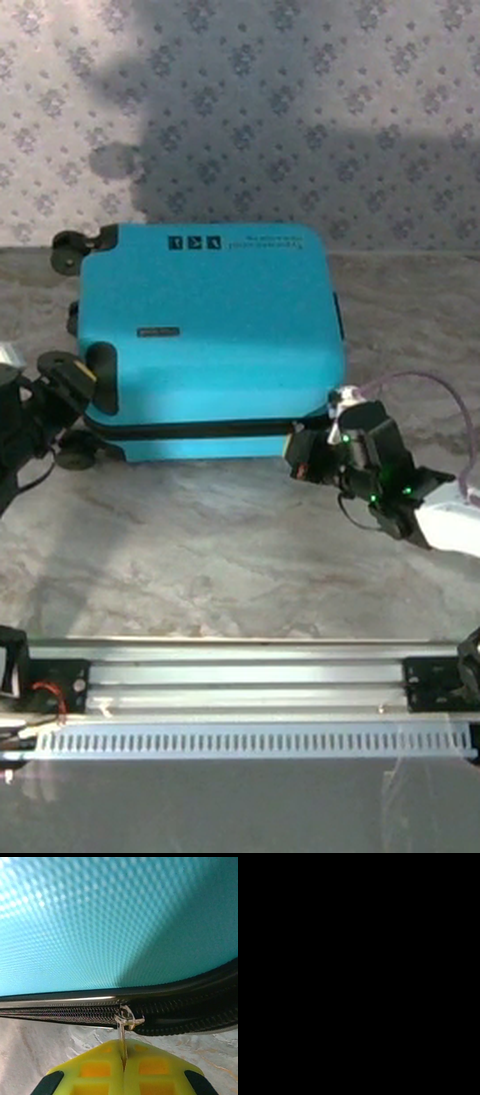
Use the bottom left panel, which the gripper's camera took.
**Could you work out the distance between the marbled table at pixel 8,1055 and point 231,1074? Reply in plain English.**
They're about 38 cm apart.

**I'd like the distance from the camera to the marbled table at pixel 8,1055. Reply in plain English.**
Its depth is about 36 cm.

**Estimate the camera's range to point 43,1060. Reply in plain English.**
It's 29 cm away.

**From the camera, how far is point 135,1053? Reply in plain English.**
That's 8 cm.

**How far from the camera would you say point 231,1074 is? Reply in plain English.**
Roughly 14 cm from the viewpoint.

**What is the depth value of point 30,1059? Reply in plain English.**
The depth is 31 cm.

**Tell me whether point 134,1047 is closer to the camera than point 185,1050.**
yes

